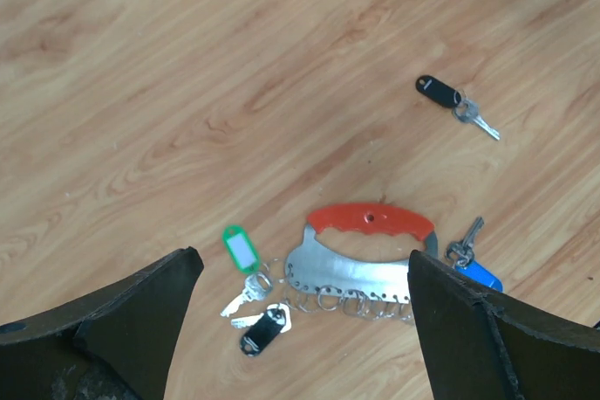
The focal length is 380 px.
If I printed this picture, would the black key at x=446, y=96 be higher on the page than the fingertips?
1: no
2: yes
2
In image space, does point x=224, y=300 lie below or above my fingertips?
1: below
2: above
1
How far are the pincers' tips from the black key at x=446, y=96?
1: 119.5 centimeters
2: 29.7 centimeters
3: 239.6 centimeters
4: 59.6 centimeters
2
